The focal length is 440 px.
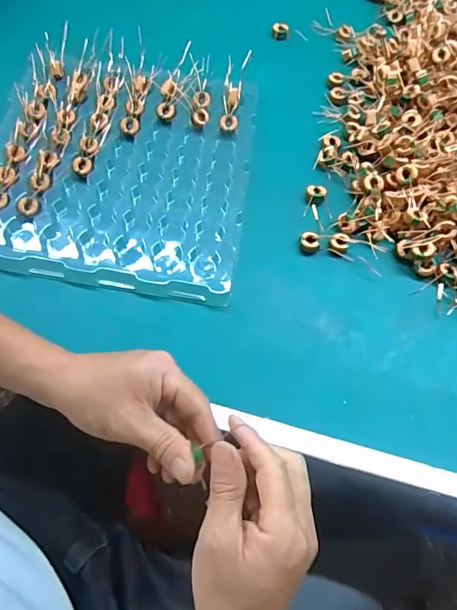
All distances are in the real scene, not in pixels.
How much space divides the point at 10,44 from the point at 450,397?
0.65 metres

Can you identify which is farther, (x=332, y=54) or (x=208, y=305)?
(x=332, y=54)

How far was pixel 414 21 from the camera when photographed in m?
0.59

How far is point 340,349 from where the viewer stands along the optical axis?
42.8 cm

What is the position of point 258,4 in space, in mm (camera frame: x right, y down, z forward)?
(97, -959, 1322)

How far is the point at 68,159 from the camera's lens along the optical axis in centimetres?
45.6

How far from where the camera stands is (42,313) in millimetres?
427

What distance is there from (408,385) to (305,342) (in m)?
0.10

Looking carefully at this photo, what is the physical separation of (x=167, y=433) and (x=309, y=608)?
0.967 ft

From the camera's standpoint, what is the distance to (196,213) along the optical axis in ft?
1.48

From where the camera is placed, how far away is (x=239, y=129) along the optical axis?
1.638ft

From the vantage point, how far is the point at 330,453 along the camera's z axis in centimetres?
39.0

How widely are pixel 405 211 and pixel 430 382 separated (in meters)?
0.17

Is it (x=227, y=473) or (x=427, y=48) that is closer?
(x=227, y=473)

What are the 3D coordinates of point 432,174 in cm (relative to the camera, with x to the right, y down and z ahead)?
(21.1, -13.8, 46.2)

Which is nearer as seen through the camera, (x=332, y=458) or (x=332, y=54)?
(x=332, y=458)

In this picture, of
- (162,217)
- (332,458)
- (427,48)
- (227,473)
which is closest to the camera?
(227,473)

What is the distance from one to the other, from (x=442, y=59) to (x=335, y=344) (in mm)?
370

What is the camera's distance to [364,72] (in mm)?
543

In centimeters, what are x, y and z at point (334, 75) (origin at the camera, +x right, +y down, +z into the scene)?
(13.4, -29.2, 54.2)

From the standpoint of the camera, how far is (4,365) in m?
0.32

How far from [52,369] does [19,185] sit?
227 millimetres

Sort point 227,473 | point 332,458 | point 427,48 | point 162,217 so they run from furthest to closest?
point 427,48 → point 162,217 → point 332,458 → point 227,473
